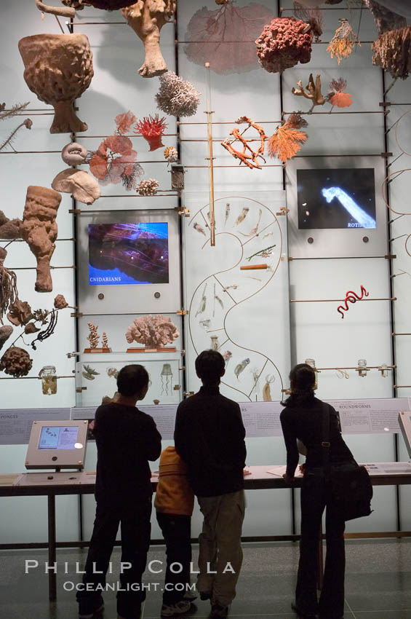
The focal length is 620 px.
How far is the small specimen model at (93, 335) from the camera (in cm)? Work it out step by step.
Edge pixels: (93, 324), (92, 349)
Physical size ≈ 19.6 cm
Apparent size = sqrt((93 - 92)^2 + (349 - 324)^2) = 25 px
Distance = focal length * physical size / apparent size = 620 * 19.6 / 25 = 486.1 cm
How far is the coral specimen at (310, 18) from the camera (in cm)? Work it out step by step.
Edge pixels: (293, 0), (321, 38)
Physical size ≈ 33.5 cm
Apparent size = sqrt((321 - 293)^2 + (38 - 0)^2) = 47 px
Distance = focal length * physical size / apparent size = 620 * 33.5 / 47 = 441.9 cm
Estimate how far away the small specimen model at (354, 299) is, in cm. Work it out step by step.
Edge pixels: (337, 312), (365, 288)
Physical size ≈ 30.1 cm
Apparent size = sqrt((365 - 337)^2 + (312 - 288)^2) = 37 px
Distance = focal length * physical size / apparent size = 620 * 30.1 / 37 = 504.4 cm
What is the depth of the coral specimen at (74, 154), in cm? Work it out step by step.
Edge pixels: (61, 154), (88, 154)
Physical size ≈ 19.8 cm
Apparent size = 88 - 61 = 27 px
Distance = focal length * physical size / apparent size = 620 * 19.8 / 27 = 454.7 cm
